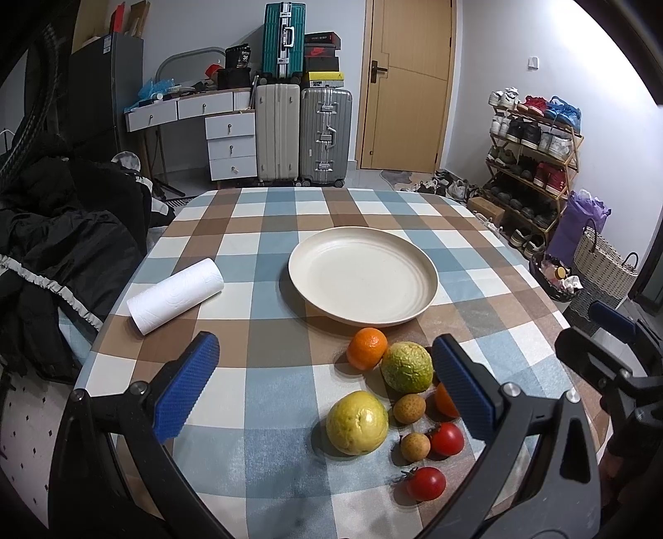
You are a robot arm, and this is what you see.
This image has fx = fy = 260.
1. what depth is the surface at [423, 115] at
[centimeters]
205.6 cm
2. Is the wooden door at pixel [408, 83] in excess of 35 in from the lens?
yep
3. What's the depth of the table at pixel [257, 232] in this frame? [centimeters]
43.1 cm
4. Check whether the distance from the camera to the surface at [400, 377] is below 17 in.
yep
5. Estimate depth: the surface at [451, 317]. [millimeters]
291 mm
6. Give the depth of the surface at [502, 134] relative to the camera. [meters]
1.222 m
